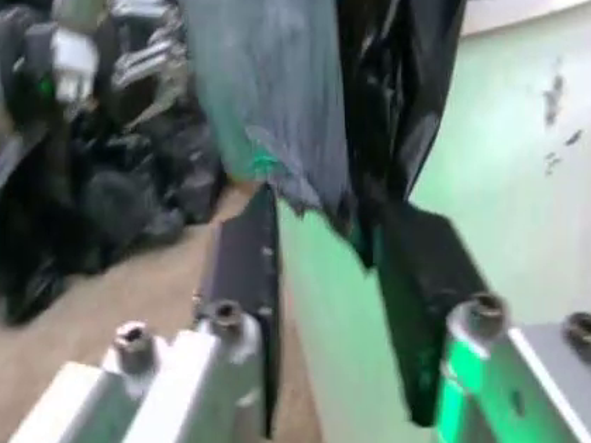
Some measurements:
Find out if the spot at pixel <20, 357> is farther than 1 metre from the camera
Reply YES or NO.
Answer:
NO
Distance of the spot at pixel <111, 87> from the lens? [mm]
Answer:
339 millimetres from the camera.
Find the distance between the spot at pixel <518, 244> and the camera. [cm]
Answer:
The depth is 22 centimetres.
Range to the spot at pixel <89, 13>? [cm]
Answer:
Roughly 31 centimetres.
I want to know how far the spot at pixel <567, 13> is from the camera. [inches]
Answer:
Maybe 7 inches.
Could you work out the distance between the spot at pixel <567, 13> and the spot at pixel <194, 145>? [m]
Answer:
Best guess: 0.73 metres.
